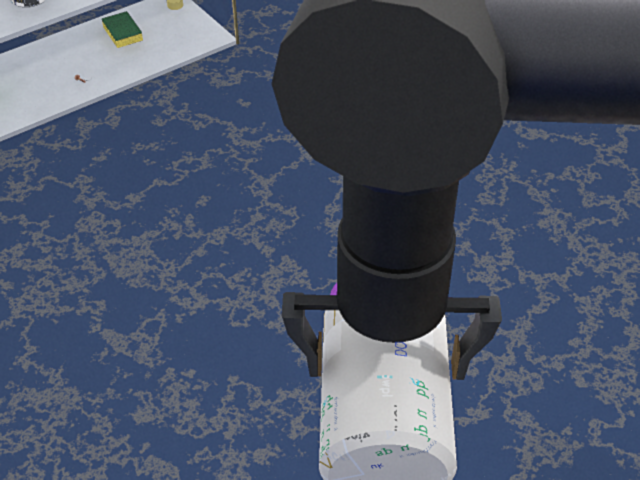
In this image, is the jar at (x=385, y=406) over 20 centimeters away from the camera?
Answer:
yes
I'd like the distance from the camera to the point at (x=389, y=77). Tell me briefly.
Answer:
The depth of the point at (x=389, y=77) is 41.9 centimeters.
Determine the distance from the point at (x=389, y=77) to the jar at (x=385, y=406). Answer in a sentence.
Answer:
The direct distance between the point at (x=389, y=77) and the jar at (x=385, y=406) works out to 25.6 centimeters.
Range to the point at (x=461, y=286)? Answer in a sentence.
Answer:
The point at (x=461, y=286) has a depth from the camera of 192.3 centimeters.
Estimate the camera's range to the point at (x=328, y=90). Tell me briefly.
Answer:
The point at (x=328, y=90) sits 43.3 centimeters from the camera.
If I'm looking through this camera, how far away is the point at (x=261, y=445)? Answer in a sentence.
Answer:
The range from the camera to the point at (x=261, y=445) is 167.8 centimeters.
